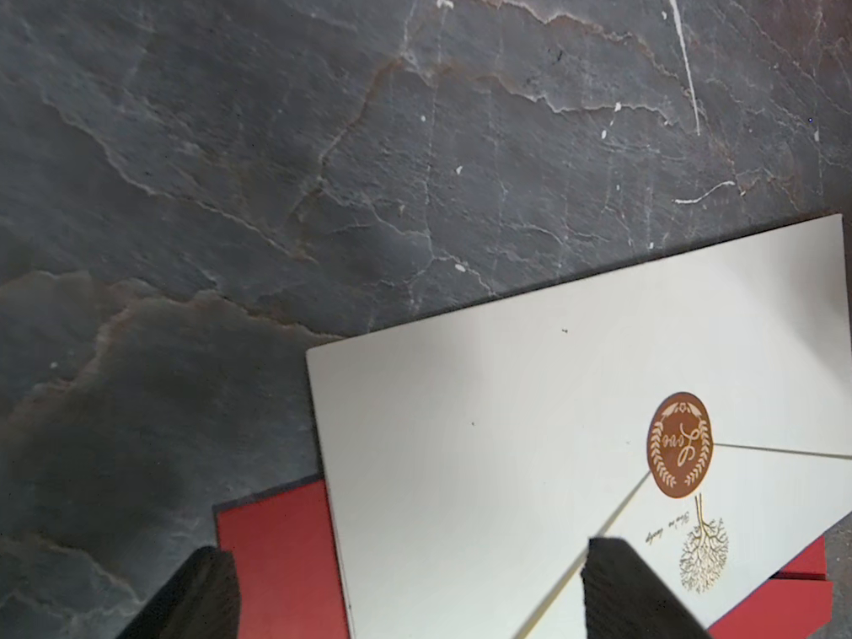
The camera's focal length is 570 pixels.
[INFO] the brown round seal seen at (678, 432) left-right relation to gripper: Right.
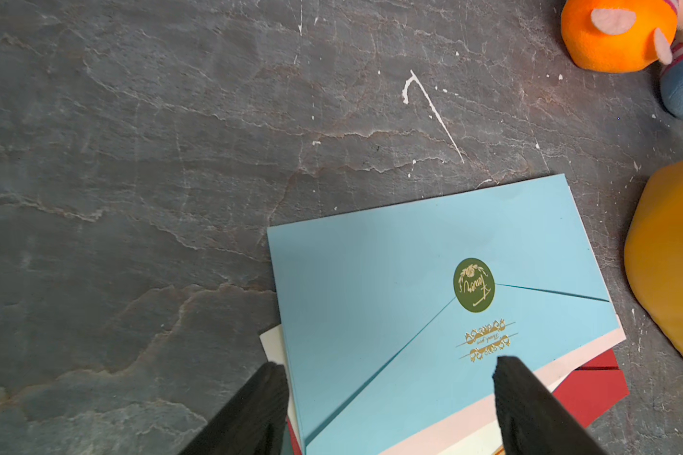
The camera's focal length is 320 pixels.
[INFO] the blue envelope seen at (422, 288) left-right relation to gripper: Right.
